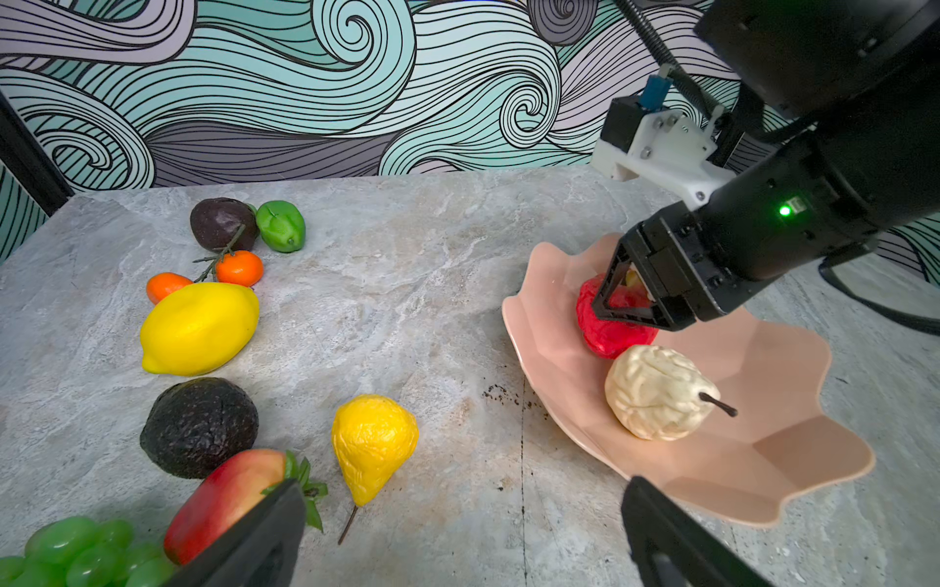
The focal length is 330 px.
1. If the photo were rotated 360 degrees, which side would the beige bumpy ball at (654, 384) end up on, right or left?
A. left B. right
B.
2. Which should a helper touch first if told to work through the objects from left to right in this photo, the yellow pear-shaped fruit at (373, 426) or the beige bumpy ball at (654, 384)?
A. the beige bumpy ball B. the yellow pear-shaped fruit
B.
